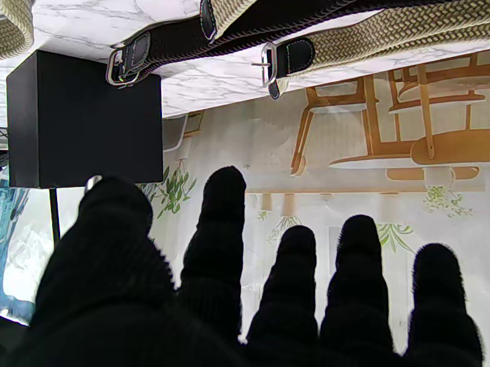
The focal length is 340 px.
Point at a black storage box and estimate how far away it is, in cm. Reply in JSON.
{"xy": [83, 122], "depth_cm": 37.7}
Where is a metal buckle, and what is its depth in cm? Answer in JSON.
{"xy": [268, 62], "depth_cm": 36.0}
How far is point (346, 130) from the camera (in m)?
0.680
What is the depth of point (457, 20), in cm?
24.4
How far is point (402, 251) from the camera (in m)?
0.594
